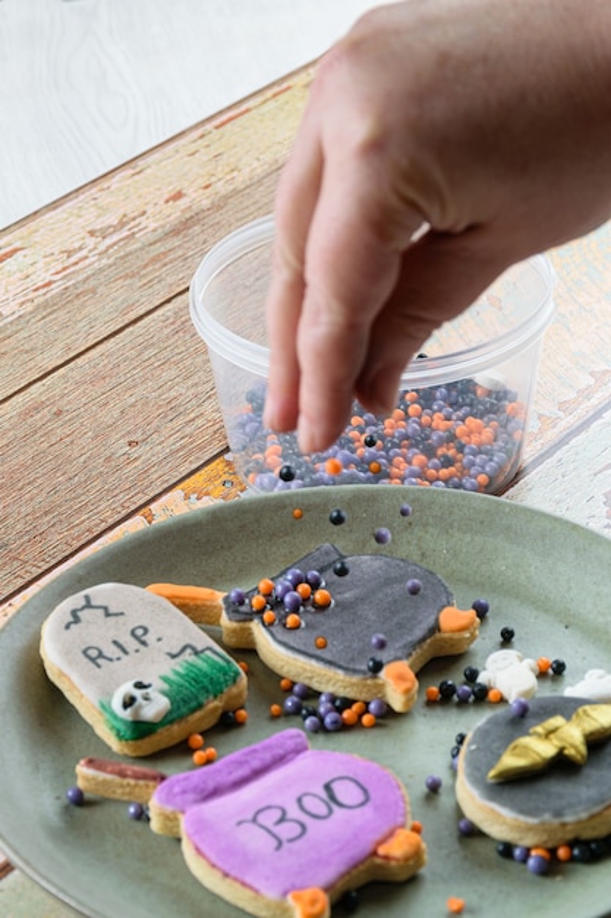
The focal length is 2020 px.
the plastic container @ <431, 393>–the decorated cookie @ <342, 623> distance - 116 millimetres
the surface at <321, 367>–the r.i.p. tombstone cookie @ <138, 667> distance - 130 millimetres
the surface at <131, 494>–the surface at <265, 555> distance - 72 millimetres
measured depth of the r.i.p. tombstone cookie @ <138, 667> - 533 millimetres
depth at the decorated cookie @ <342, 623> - 554 millimetres
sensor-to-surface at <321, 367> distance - 438 millimetres
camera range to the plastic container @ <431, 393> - 645 millimetres
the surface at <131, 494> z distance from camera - 642 millimetres
